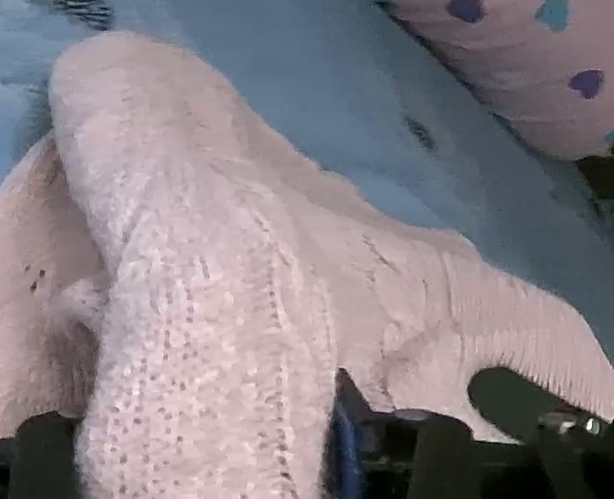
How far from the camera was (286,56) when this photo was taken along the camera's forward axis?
0.44 m

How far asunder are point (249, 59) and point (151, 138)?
0.25 meters

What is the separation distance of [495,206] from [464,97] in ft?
0.70

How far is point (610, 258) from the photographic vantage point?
88.1cm

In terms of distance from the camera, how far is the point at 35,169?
196 millimetres

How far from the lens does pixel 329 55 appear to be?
0.51 metres

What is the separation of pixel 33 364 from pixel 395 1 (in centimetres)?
66.3

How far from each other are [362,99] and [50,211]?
1.191 feet

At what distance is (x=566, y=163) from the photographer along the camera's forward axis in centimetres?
103.1

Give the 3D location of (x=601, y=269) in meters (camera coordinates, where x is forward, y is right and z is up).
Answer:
(0.806, 0.385, -0.028)

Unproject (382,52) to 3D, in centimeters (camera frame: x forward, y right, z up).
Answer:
(64.0, 7.7, 19.5)

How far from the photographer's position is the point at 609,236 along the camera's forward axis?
0.96 meters

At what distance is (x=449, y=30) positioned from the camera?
2.369 ft

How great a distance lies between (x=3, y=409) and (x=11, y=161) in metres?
0.10

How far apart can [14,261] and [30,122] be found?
0.243ft

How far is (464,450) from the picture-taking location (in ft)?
0.31

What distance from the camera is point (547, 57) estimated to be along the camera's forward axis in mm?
719

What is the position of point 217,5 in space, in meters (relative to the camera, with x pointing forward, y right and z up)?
(0.411, -0.057, 0.160)
